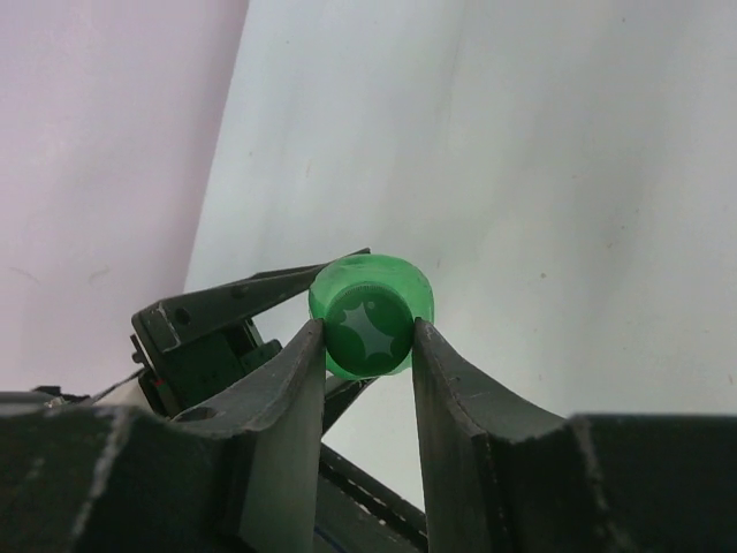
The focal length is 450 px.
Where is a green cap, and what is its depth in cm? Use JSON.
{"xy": [370, 323], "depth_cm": 14.5}
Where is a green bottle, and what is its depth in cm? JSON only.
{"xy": [370, 296], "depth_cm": 14.6}
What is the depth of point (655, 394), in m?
0.32
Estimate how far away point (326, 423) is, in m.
0.23
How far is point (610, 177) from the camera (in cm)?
35.9
